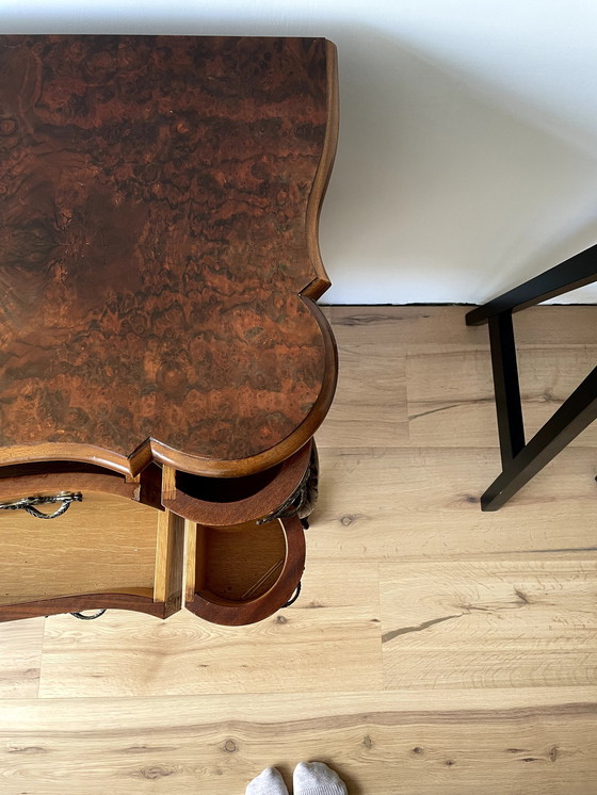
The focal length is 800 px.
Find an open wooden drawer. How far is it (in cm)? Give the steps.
Position in the image: (243, 569)
Opposite edges: (186, 595), (304, 545)
Size in the image = √((304 − 186)² + (595 − 545)²) = 128 px
Actual size ≈ 17.0 cm
Depth = focal length × actual size / size in the image = 800 × 17.0 / 128 = 106.2 cm
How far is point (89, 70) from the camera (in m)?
0.805
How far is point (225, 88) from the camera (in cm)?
80.3
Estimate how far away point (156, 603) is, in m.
0.938
